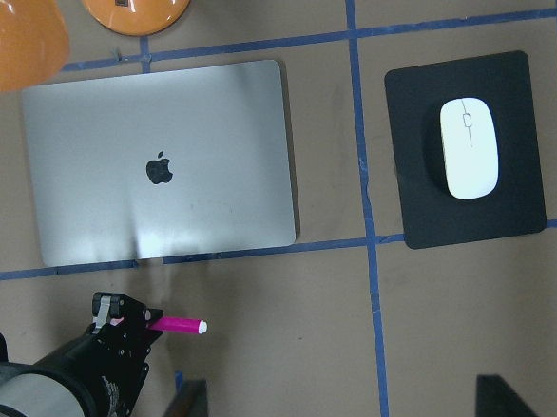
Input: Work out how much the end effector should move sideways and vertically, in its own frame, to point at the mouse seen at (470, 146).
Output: It's 16.4 cm right and 11.4 cm up.
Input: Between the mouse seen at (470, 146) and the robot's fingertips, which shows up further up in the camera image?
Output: The mouse seen at (470, 146) is further up in the camera image.
